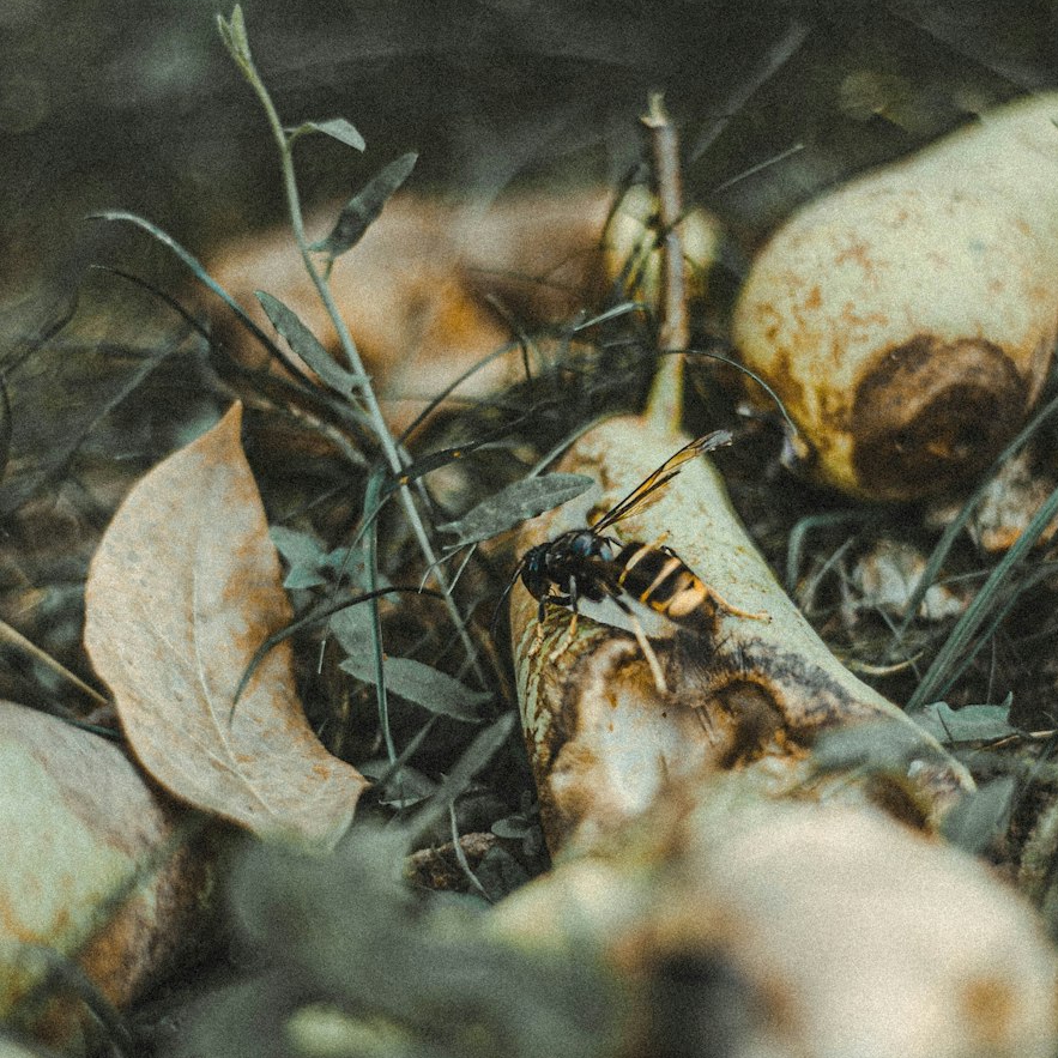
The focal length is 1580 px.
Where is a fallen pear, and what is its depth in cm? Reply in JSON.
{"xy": [694, 630], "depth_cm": 18.1}
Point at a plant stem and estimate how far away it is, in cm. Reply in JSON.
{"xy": [351, 354], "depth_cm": 20.0}
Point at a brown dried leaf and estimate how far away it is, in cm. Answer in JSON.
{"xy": [207, 642], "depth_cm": 18.8}
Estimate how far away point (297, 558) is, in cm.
20.1
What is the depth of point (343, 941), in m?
0.126
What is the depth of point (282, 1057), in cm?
12.9
